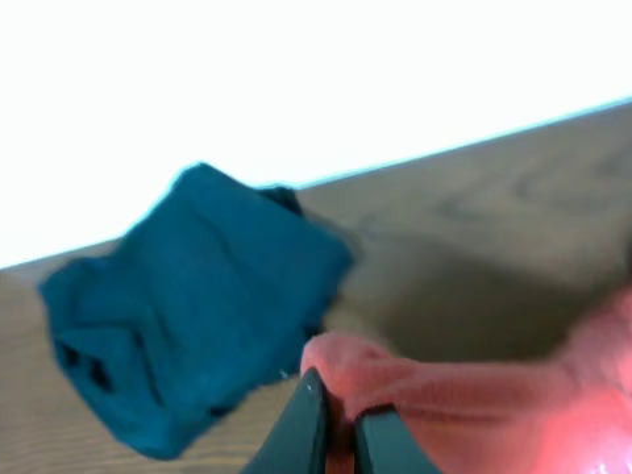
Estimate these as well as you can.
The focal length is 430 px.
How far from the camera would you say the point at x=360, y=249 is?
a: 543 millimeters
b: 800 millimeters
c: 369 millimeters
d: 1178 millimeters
a
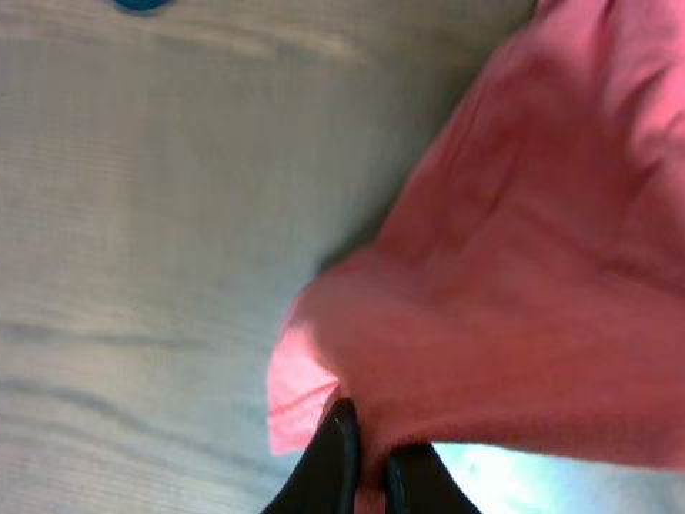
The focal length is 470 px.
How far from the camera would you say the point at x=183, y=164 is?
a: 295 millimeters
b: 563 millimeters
a
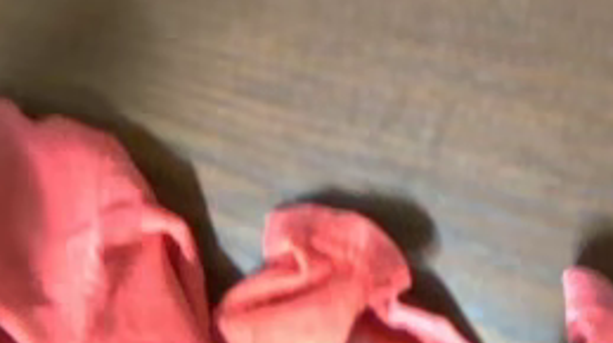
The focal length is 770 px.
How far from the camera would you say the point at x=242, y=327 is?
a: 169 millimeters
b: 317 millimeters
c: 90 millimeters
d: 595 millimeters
b
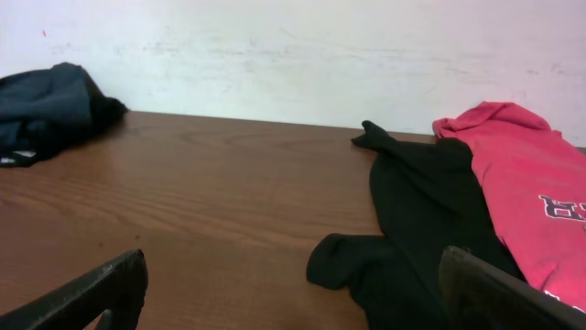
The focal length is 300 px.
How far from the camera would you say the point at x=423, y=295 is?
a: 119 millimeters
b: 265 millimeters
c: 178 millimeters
b
